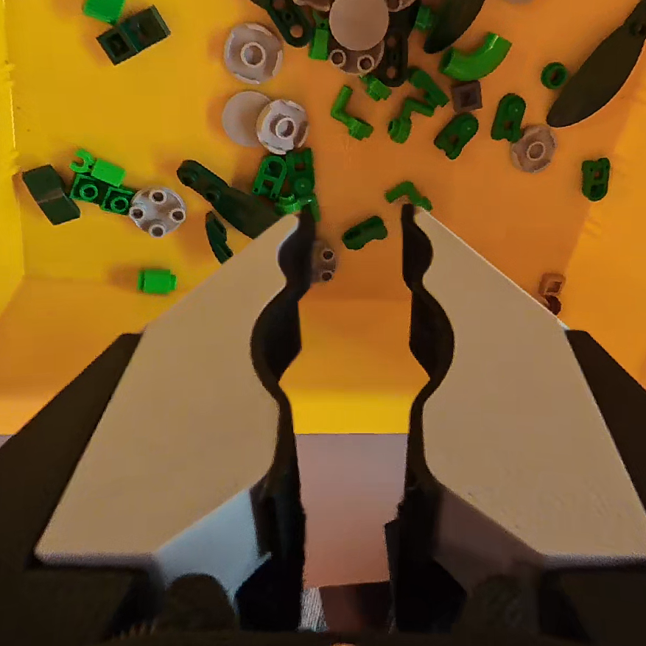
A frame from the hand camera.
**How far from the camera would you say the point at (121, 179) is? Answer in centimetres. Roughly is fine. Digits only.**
17

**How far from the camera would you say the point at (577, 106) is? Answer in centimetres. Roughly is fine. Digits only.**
17

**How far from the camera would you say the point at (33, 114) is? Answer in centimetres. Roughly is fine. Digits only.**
16

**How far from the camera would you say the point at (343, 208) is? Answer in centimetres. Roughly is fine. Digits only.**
19

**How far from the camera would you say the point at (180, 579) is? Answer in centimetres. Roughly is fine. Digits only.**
7

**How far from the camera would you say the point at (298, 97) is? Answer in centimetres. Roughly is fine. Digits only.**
17

